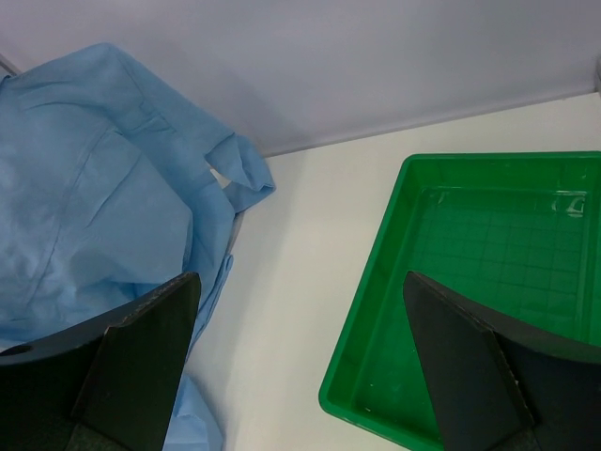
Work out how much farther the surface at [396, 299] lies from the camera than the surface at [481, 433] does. 40.7 cm
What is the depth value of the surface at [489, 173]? 50.0 cm
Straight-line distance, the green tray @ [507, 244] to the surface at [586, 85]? 30.5 cm
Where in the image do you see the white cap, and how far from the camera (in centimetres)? I can't find the white cap in this picture.
